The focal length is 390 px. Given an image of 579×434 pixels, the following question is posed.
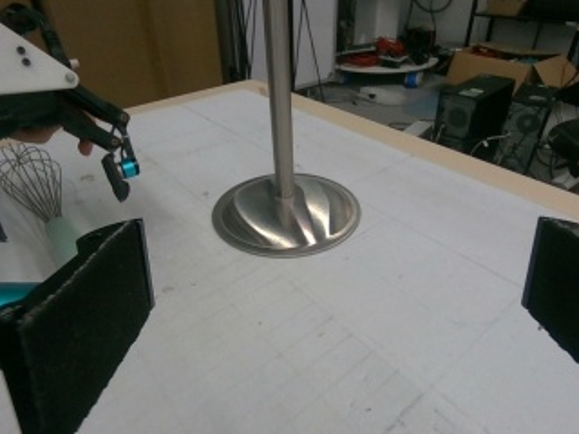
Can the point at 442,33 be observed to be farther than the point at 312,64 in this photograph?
Yes

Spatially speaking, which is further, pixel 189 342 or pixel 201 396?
pixel 189 342

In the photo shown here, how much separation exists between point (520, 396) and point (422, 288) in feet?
0.318

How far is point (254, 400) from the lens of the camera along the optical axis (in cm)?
23.3

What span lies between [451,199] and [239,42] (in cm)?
177.9

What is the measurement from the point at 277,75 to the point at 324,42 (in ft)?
9.063

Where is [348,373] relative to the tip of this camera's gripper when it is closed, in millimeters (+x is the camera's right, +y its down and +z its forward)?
(27, 92, 134)

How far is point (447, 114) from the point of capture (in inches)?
66.87

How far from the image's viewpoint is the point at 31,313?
0.054 m

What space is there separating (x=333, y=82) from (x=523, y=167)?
5.751 ft

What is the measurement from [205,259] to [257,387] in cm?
13.3

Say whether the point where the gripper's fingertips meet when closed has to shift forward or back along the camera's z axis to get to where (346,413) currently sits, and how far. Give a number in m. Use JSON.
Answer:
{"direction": "forward", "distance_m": 0.113}

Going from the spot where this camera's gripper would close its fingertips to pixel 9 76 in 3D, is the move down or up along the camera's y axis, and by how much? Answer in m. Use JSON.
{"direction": "up", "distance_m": 0.093}

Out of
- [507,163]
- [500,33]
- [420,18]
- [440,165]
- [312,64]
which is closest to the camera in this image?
[440,165]

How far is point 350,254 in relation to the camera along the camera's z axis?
34.1cm

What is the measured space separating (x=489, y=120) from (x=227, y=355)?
181.4cm

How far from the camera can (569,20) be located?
257.7 centimetres

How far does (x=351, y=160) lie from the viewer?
48.9 cm

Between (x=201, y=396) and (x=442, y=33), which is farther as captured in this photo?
(x=442, y=33)

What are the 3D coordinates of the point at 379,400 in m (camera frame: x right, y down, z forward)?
(0.053, 0.108, 0.231)

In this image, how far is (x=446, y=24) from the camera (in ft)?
10.309

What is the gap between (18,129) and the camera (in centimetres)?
28.0

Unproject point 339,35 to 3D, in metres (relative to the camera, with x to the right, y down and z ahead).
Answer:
(0.390, -1.423, 3.059)

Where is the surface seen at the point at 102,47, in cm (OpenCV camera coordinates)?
(-78.5, -71.1, 165.0)

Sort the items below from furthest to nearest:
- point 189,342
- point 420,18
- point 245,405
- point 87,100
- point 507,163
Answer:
point 420,18 > point 507,163 > point 87,100 > point 189,342 > point 245,405

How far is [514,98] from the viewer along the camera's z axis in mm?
1630

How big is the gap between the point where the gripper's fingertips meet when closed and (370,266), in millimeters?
225
